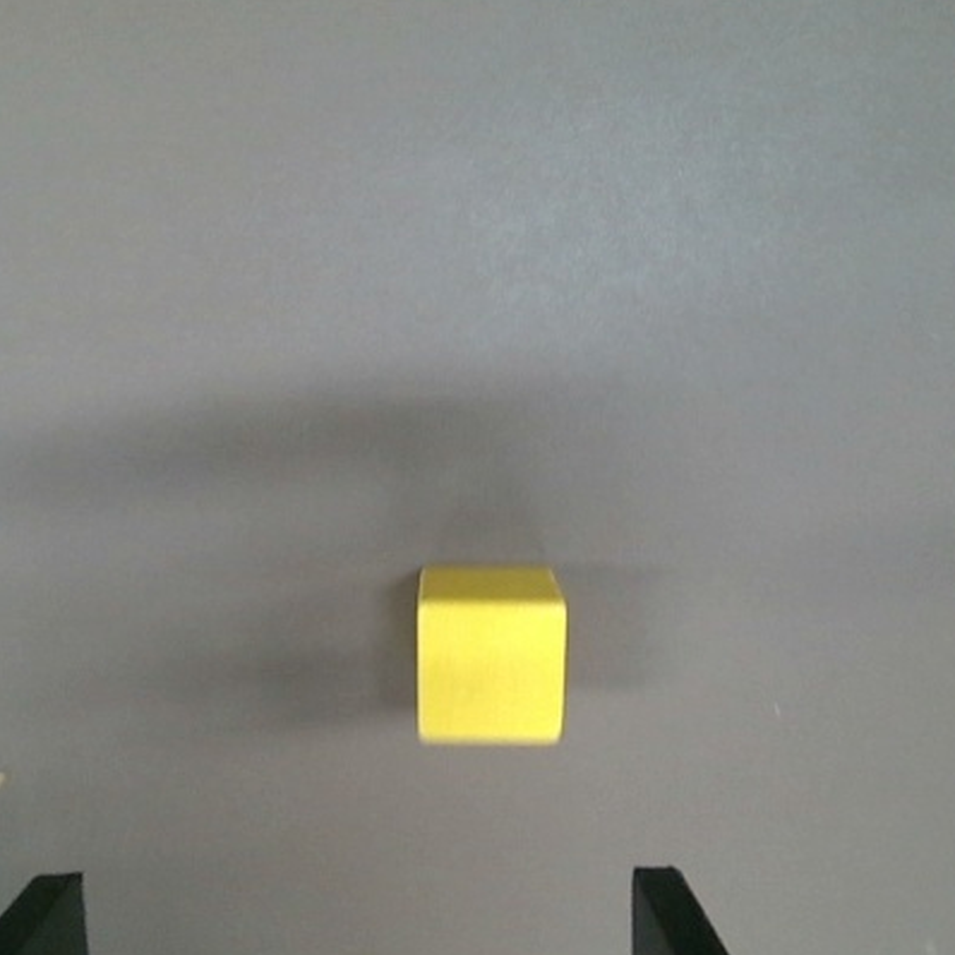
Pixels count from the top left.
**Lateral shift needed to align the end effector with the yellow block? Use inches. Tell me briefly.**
Around 1.4 in to the right.

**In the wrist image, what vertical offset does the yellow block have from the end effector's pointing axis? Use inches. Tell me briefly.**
Estimate: 0.7 in up.

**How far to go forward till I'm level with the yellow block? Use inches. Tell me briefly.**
It's 6.1 in.

